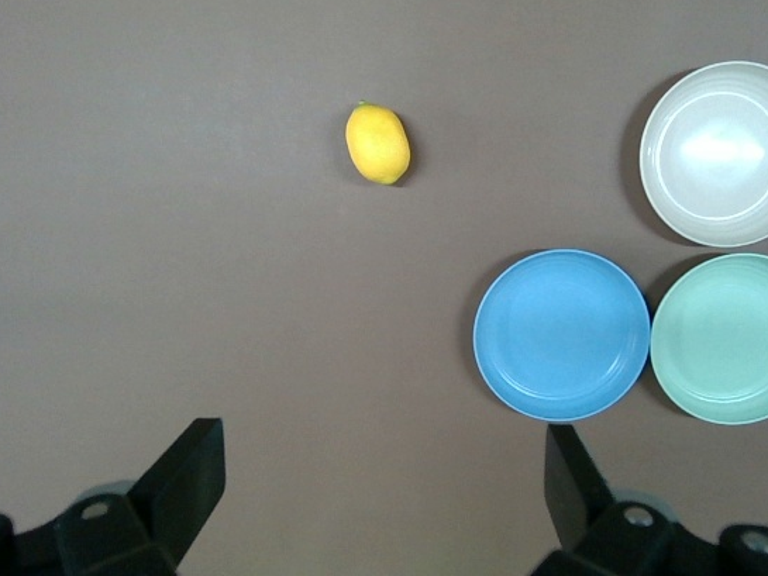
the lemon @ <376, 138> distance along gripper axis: 15.4 inches.
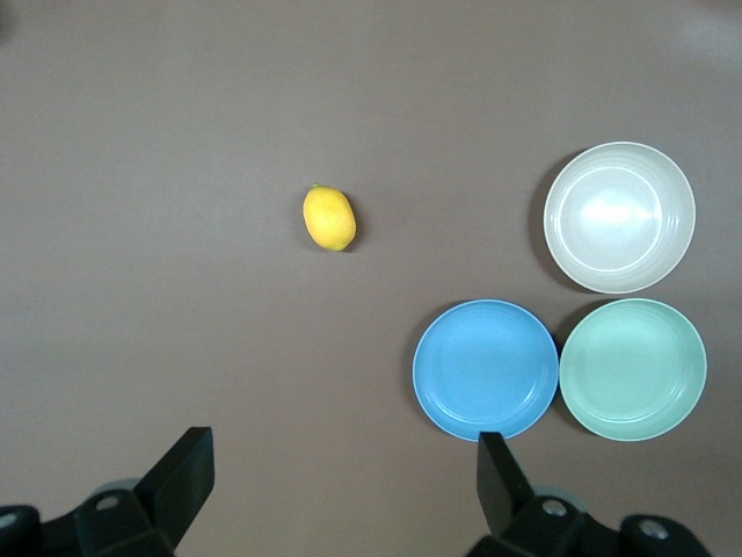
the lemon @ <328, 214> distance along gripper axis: 15.7 inches.
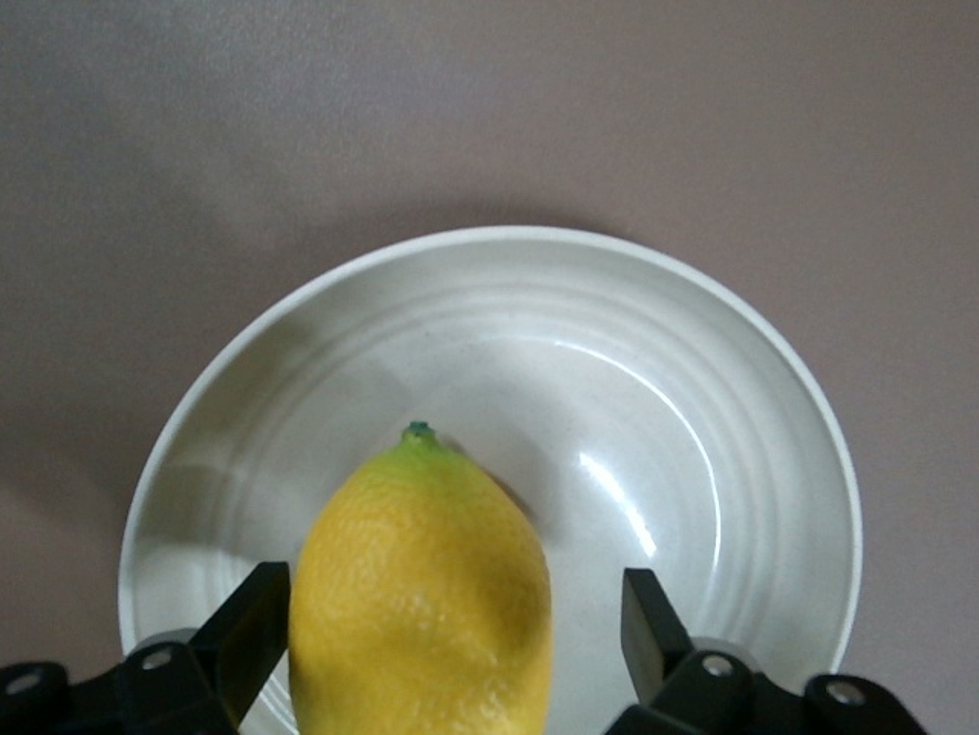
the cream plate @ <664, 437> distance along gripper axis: 0.5 inches.
